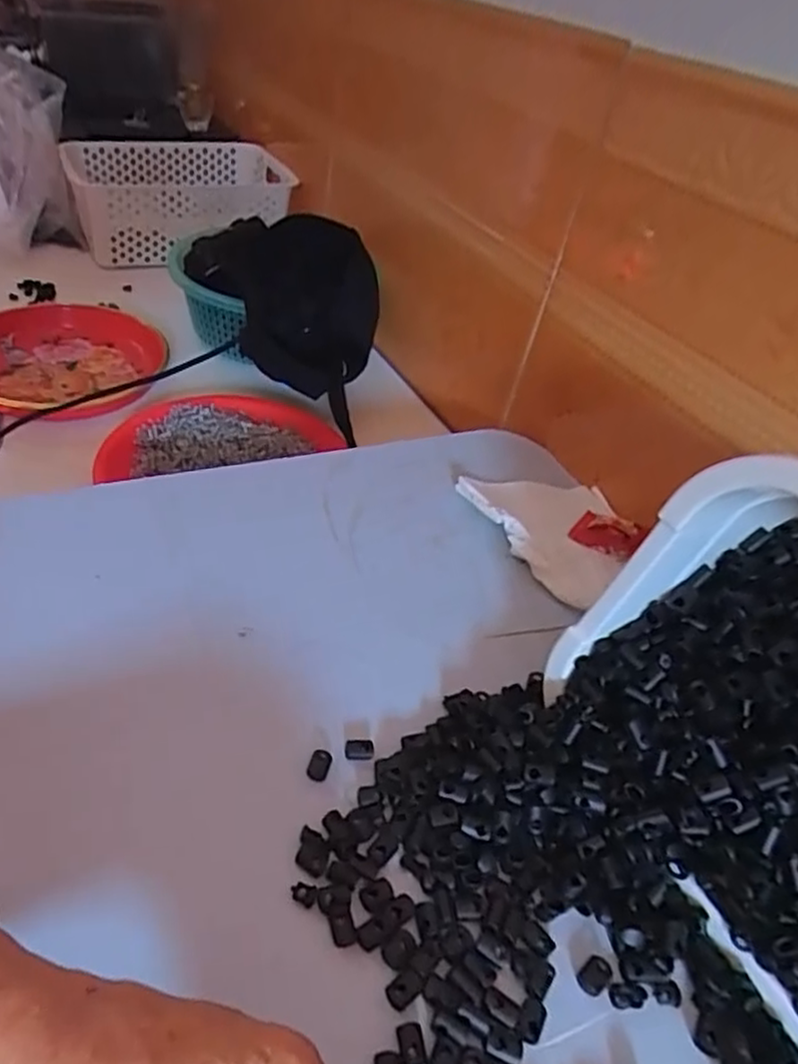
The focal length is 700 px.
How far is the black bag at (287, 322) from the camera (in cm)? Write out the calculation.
Edges: (207, 236), (355, 446)
Real size ≈ 27.0 cm
Size in pixels = sqrt((355 - 207)^2 + (446 - 236)^2) = 257 px
Distance from the camera = focal length * real size / size in pixels = 700 * 27.0 / 257 = 73.5 cm
